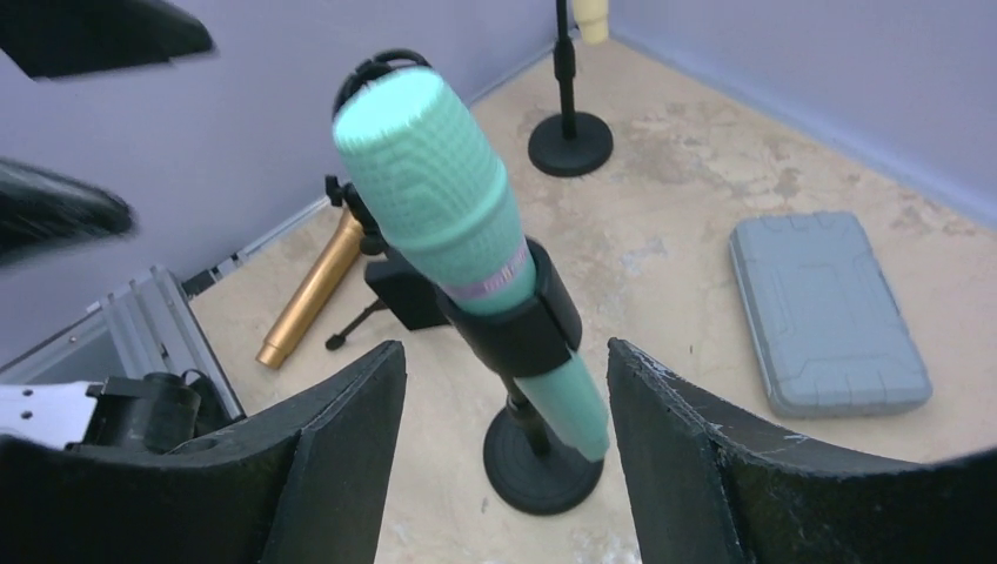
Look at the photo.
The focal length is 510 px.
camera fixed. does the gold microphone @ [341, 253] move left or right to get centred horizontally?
right
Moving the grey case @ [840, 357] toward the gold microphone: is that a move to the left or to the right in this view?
left
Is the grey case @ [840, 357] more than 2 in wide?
yes
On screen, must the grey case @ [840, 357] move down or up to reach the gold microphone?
up
